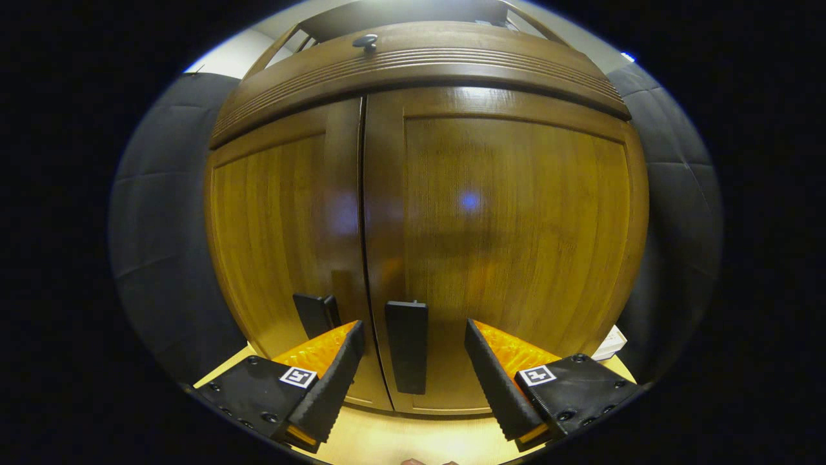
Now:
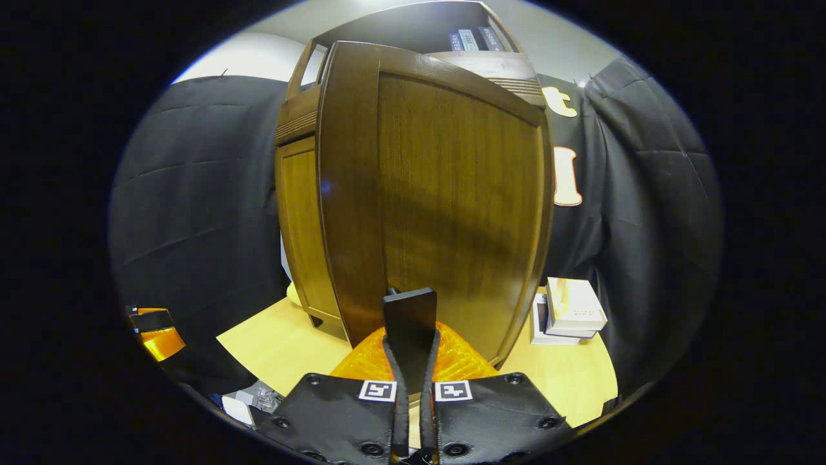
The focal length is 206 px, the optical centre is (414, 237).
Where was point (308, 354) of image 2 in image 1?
hidden
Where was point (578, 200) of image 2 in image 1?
hidden
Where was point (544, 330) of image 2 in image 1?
hidden
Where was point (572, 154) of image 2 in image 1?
hidden
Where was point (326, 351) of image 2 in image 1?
hidden
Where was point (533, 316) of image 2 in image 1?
hidden
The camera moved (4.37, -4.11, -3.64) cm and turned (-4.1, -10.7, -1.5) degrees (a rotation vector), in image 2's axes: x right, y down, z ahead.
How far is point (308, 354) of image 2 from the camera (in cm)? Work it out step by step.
Match in image 1: hidden, so can't triangulate
Estimated depth ≈ 43.2 cm
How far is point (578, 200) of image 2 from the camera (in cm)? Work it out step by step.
Match in image 1: hidden, so can't triangulate
Estimated depth ≈ 72.8 cm
